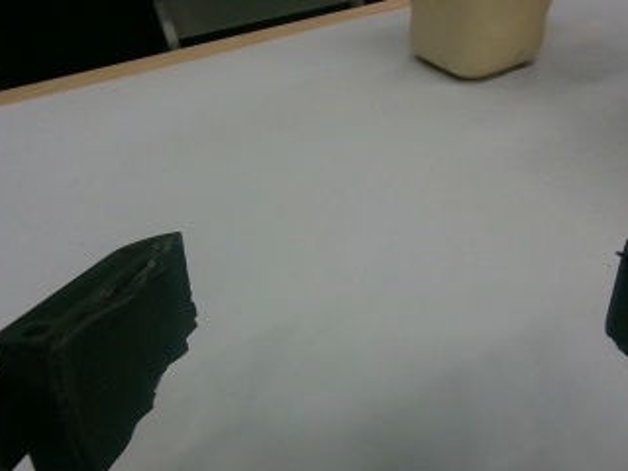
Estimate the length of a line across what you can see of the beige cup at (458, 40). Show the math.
Physical span ≈ 9.7 cm
Edges: (411, 40), (542, 40)
Span in the image = 542 - 411 = 131 px
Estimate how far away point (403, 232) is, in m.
0.20
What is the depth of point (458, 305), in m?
0.17
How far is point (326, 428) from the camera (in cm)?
13.8
